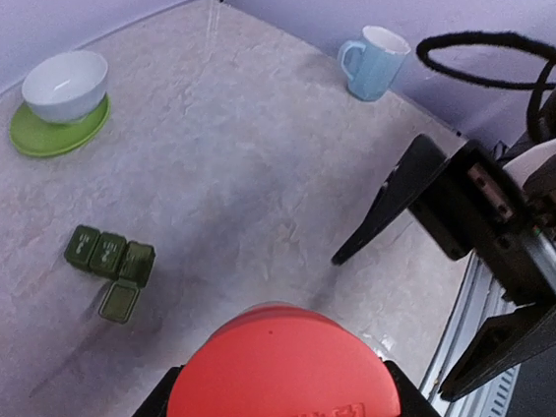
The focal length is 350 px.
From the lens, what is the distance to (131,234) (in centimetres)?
34.5

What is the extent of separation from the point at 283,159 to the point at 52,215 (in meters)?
0.29

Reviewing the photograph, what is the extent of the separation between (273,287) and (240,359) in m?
0.28

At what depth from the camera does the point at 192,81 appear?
0.50 metres

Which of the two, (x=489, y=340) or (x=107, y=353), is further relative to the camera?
(x=107, y=353)

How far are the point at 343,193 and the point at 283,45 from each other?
345mm

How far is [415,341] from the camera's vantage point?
0.34 metres

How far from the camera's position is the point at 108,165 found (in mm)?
386

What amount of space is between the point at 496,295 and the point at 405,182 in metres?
0.35

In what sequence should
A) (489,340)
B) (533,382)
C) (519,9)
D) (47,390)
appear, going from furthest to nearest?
1. (519,9)
2. (533,382)
3. (47,390)
4. (489,340)

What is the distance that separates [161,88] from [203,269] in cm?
29.6

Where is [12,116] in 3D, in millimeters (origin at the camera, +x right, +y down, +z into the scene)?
(-392, -136, 396)

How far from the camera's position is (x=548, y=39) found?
0.42 m

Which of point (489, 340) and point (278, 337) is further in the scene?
point (489, 340)

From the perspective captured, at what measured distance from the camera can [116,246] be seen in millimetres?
308

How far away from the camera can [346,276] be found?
0.37m

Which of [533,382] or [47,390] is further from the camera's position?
[533,382]

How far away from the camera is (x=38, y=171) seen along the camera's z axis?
36.0 centimetres

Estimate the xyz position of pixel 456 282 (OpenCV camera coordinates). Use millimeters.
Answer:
(224, 93, 392)

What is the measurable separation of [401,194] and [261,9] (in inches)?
29.05

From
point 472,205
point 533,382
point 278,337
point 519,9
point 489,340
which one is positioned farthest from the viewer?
point 519,9

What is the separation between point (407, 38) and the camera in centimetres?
58.8

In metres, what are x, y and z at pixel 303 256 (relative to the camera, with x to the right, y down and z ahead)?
(0.028, 0.052, 0.373)
